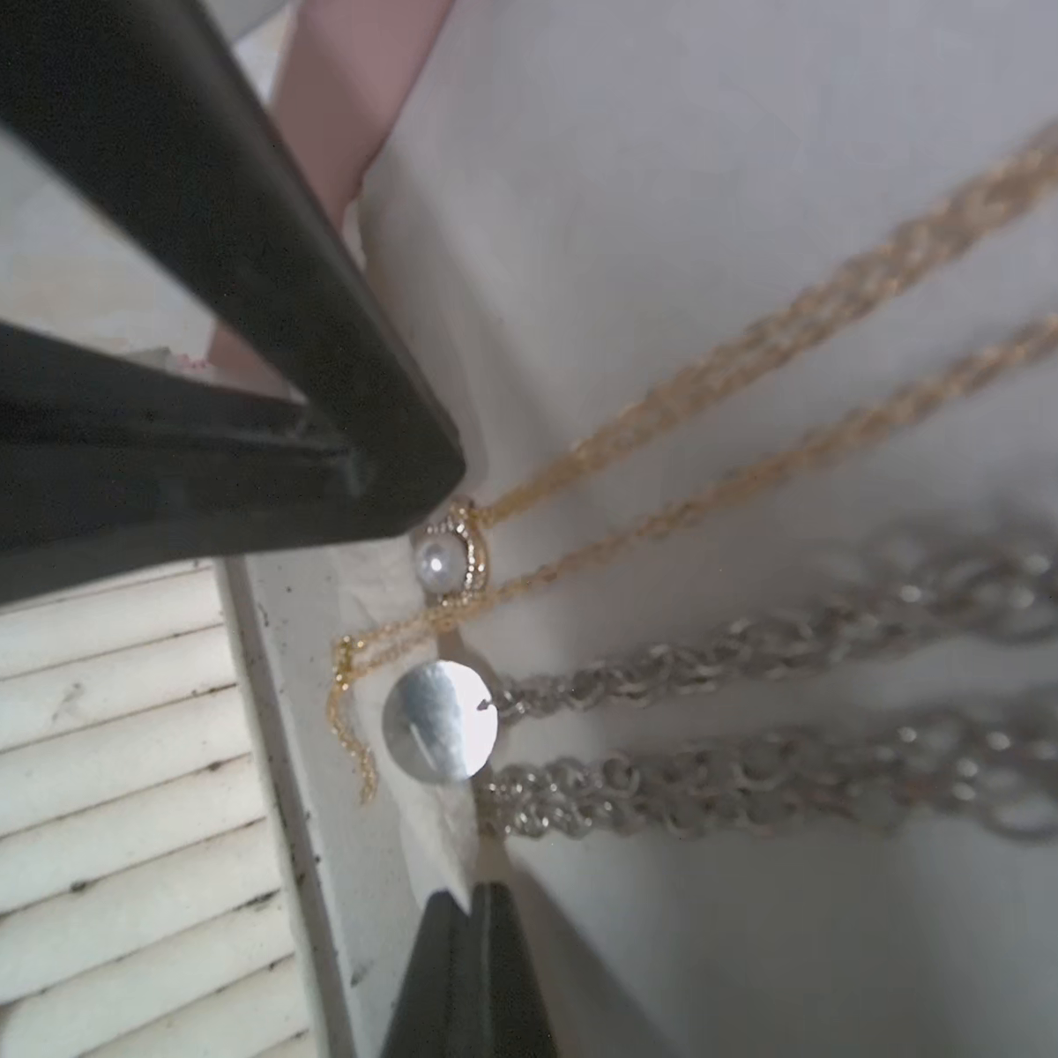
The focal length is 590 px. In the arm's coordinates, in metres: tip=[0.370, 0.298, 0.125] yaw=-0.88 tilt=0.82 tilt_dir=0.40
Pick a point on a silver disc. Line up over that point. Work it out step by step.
Silver disc: pixel (439, 724)
Spot straight below the gripper: (424, 876)
Offset right in the image ≈ -0.007 m (measured parallel to the ground, though from here the point appears right of the landing spot)
Offset up in the image ≈ 0.025 m
Image right, in the arm's axes = (cos(yaw), sin(yaw)) = (cos(-0.88), sin(-0.88)) = (0.637, -0.771)
Image up, in the arm's axes = (-sin(yaw), cos(yaw)) = (0.771, 0.637)
Move = offset right × image right + offset up × image up = -0.007 × (0.637, -0.771) + 0.025 × (0.771, 0.637) = (0.015, 0.021) m
New position = tip + move = (0.370, 0.298) + (0.015, 0.021) = (0.385, 0.319) m
Length of the move = √(0.015² + 0.021²) = 0.026 m
Lined up before the move (within 0.02 m)? 0.026 ≥ 0.02, so no
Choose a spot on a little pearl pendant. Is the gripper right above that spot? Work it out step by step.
Little pearl pendant: pixel (452, 558)
Spot straight below the gripper: (424, 876)
Offset right in the image ≈ -0.006 m (measured parallel to the ground, though from here the point appears right of the landing spot)
Offset up in the image ≈ 0.049 m
Image right, in the arm's axes = (cos(yaw), sin(yaw)) = (cos(-0.88), sin(-0.88)) = (0.637, -0.771)
Image up, in the arm's axes = (-sin(yaw), cos(yaw)) = (0.771, 0.637)
Move = offset right × image right + offset up × image up = -0.006 × (0.637, -0.771) + 0.049 × (0.771, 0.637) = (0.034, 0.036) m
New position = tip + move = (0.370, 0.298) + (0.034, 0.036) = (0.404, 0.334) m
Length of the move = √(0.034² + 0.036²) = 0.050 m
Lined up (within 0.02 m)? 0.050 ≥ 0.02, so no
